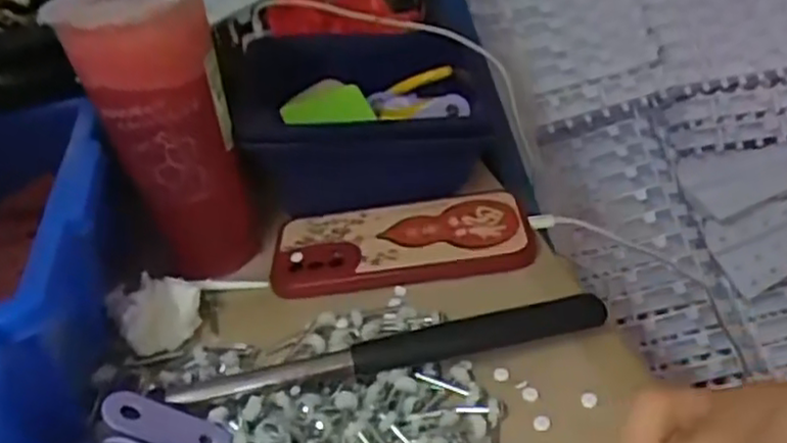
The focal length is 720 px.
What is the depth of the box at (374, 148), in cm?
50.2
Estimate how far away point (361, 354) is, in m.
0.348
